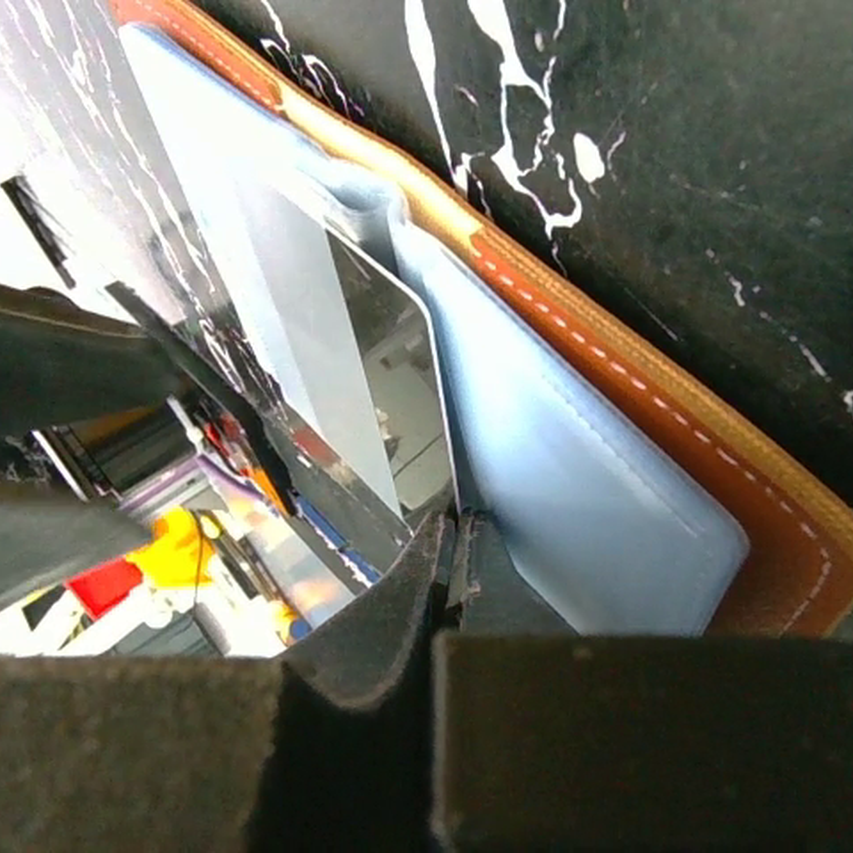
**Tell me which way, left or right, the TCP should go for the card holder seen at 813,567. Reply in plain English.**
With respect to the fingers, the card holder seen at 813,567 is located on the right.

